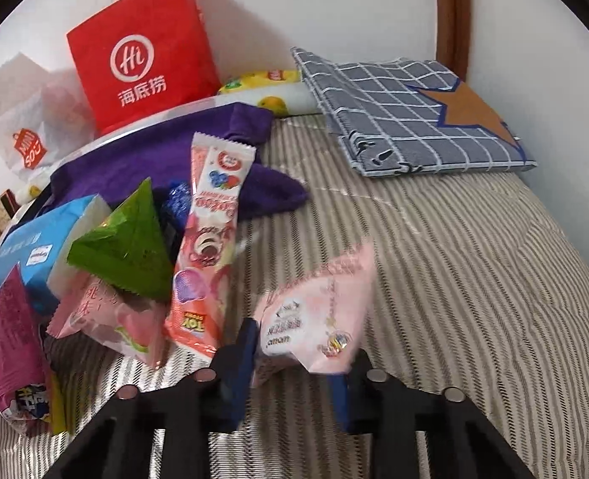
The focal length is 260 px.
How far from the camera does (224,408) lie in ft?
0.209

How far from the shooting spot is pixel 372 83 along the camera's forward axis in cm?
31.1

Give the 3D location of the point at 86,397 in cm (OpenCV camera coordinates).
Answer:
(-12.4, 9.0, 9.5)

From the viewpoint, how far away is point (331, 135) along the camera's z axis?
287 mm

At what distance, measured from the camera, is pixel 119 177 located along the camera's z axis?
27.4 cm

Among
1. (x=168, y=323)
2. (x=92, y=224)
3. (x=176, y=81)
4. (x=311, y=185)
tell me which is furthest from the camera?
(x=176, y=81)

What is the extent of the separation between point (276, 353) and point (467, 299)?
11.5 cm

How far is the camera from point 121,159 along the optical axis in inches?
12.37

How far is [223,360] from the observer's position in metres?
0.084

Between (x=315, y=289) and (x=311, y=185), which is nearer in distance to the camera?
(x=315, y=289)

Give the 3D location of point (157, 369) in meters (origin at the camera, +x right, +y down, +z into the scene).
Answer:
(-0.072, 0.067, 0.111)

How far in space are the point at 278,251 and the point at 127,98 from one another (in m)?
0.399

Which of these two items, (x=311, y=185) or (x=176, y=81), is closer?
(x=311, y=185)

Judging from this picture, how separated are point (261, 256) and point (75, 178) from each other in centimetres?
37.4

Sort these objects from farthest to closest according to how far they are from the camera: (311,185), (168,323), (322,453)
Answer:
1. (311,185)
2. (168,323)
3. (322,453)

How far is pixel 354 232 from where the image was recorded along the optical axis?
0.560ft

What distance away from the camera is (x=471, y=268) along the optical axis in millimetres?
140

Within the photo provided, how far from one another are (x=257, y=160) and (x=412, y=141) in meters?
0.144

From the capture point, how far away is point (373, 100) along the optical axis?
0.273 meters

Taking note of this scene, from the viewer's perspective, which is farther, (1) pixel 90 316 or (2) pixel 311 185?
(2) pixel 311 185

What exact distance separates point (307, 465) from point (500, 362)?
11.1cm

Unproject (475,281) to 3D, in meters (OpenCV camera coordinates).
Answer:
(0.113, 0.024, 0.133)

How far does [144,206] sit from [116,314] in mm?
66
